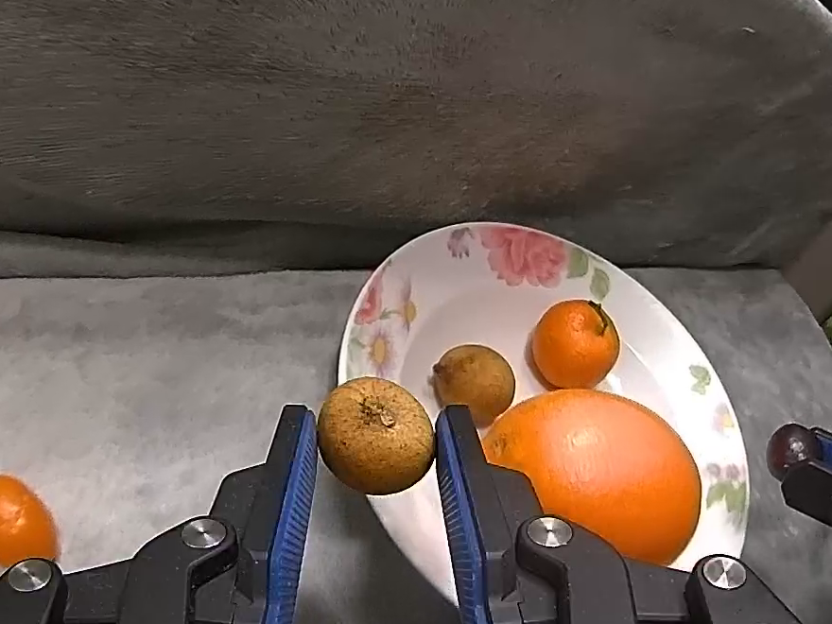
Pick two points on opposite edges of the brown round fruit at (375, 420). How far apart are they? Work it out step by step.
Actual span ≈ 2.5 cm
Edges: (375, 378), (375, 494)
Span in the image = 494 − 378 = 116 px
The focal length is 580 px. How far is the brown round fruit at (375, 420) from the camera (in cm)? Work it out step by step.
Depth = focal length × actual span ÷ span in the image = 580 × 2.5 ÷ 116 = 12.5 cm
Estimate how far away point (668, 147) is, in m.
0.249
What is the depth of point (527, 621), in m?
0.066
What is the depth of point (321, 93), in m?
0.169
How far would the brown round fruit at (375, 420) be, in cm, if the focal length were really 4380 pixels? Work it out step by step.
Depth = focal length × actual span ÷ span in the image = 4380 × 2.5 ÷ 116 = 94.4 cm
